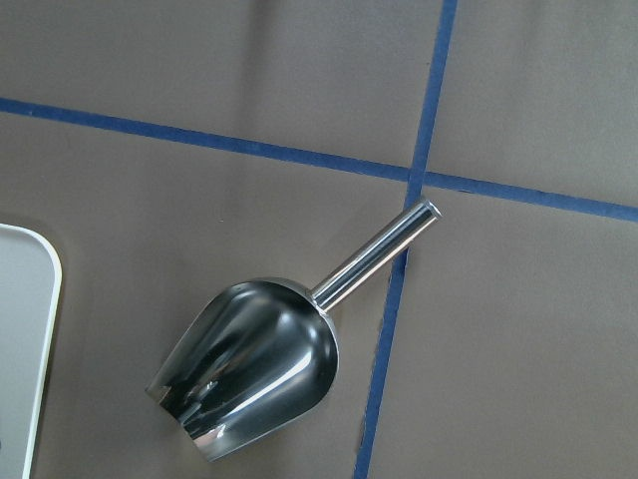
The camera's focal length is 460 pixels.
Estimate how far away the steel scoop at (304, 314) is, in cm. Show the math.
Physical span: about 23.1 cm
Edge pixels: (182, 426), (429, 202)
Span in the image = sqrt((429 - 182)^2 + (426 - 202)^2) = 333 px
Depth = focal length * physical span / span in the image = 460 * 23.1 / 333 = 31.9 cm
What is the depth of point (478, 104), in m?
0.328
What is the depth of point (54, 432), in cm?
34.7
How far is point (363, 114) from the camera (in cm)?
33.1
